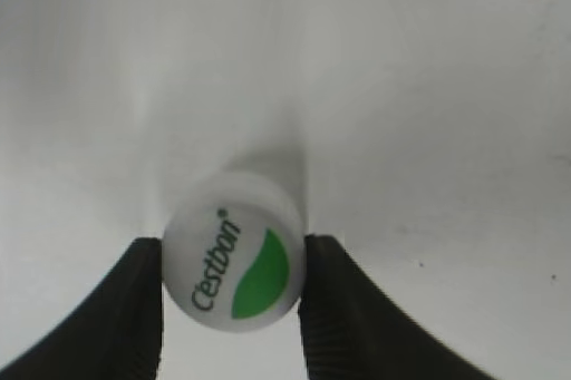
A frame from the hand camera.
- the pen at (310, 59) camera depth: not in frame
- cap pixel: (233, 264)
